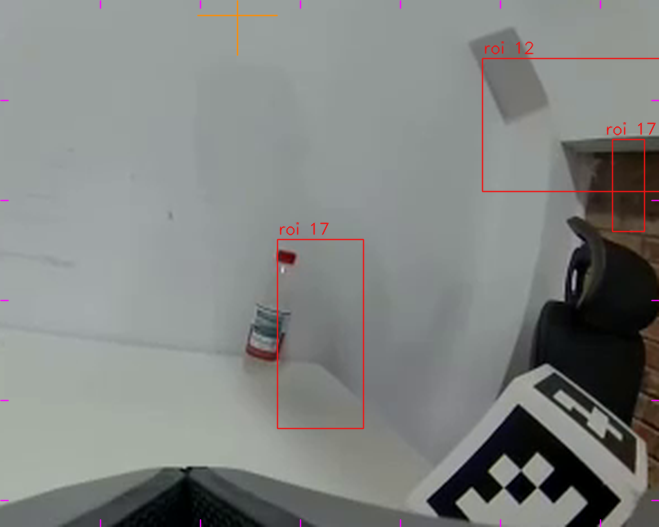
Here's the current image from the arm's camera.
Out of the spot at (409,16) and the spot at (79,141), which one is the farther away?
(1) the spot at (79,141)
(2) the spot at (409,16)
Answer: (2) the spot at (409,16)
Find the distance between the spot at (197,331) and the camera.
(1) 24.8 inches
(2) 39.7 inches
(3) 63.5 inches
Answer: (1) 24.8 inches
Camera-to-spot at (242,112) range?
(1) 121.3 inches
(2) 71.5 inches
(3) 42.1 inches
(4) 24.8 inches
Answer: (4) 24.8 inches
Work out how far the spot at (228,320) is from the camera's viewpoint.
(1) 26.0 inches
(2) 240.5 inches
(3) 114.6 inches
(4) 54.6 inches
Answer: (1) 26.0 inches
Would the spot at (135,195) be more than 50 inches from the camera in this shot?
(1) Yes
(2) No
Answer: (2) No
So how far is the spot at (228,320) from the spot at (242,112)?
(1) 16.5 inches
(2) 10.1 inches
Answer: (1) 16.5 inches
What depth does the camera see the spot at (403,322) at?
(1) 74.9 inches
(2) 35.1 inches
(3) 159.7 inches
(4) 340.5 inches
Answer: (2) 35.1 inches
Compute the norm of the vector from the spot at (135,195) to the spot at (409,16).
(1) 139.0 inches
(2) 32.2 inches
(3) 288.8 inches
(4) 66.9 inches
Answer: (2) 32.2 inches
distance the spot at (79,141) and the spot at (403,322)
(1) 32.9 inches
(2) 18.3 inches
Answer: (1) 32.9 inches
